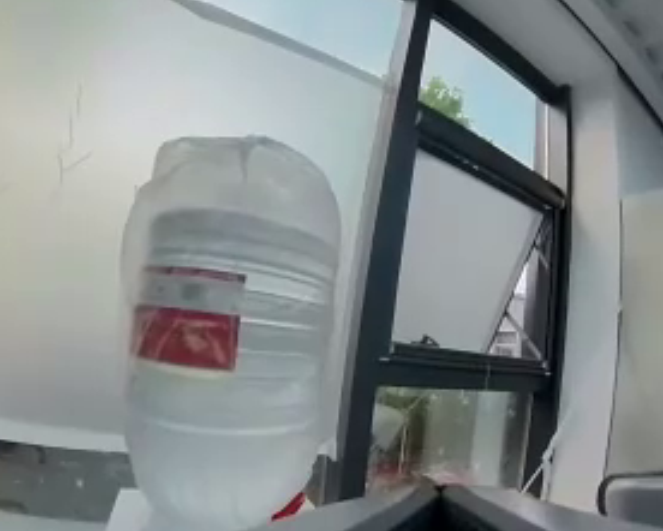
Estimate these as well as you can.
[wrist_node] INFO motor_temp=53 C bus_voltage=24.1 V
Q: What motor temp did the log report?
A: The log reported a motor temp of 53 C.
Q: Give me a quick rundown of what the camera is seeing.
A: A large clear plastic water bottle with a red and pale label stands in front of a pale, translucent-looking surface. To its right is a dark-framed window with some greenery and sky outside. Dark, out-of-focus parts show along the bottom edge of the view.
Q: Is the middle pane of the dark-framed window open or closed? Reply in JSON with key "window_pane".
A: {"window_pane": "open"}
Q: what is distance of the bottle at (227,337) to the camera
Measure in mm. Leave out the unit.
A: 367
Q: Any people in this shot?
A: No, there's nobody in view.
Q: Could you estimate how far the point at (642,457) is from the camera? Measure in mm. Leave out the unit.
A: 845
